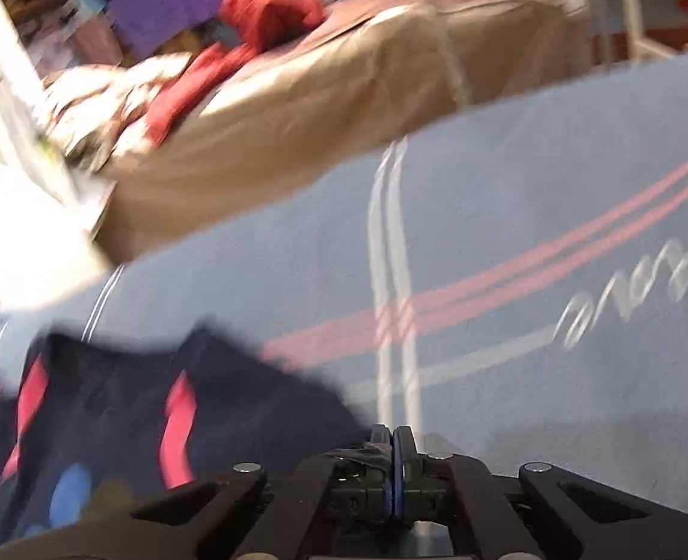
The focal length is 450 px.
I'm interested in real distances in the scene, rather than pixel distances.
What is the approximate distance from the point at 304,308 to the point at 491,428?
0.153 metres

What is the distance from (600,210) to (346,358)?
16.3 centimetres

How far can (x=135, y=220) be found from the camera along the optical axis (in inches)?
48.44

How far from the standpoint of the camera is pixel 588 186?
220 mm

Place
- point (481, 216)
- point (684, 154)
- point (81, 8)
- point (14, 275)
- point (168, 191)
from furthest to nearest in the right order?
point (81, 8) > point (168, 191) > point (14, 275) > point (481, 216) > point (684, 154)

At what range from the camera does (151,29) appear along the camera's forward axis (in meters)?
1.658

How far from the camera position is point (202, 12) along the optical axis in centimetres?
163.4

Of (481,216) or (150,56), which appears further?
(150,56)

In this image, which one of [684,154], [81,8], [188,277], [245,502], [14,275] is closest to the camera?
[245,502]

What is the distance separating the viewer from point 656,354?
151mm

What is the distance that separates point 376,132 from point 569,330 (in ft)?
3.025

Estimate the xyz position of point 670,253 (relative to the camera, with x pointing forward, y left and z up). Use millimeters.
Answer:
(166, -149, 17)

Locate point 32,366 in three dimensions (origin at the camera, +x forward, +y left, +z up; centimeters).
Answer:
(35.3, 30.7, -7.2)

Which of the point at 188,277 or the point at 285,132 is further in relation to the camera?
the point at 285,132

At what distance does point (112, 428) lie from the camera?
290 mm

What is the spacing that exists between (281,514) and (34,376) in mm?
402

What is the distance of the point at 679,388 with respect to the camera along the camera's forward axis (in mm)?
137

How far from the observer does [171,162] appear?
1.106 meters

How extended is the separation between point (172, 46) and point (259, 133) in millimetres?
1192

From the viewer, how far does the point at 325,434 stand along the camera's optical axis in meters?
0.201

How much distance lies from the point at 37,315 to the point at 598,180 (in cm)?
66.4

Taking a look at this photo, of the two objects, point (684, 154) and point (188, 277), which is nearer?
point (684, 154)

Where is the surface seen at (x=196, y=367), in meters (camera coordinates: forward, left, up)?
(0.276, 0.097, -0.055)
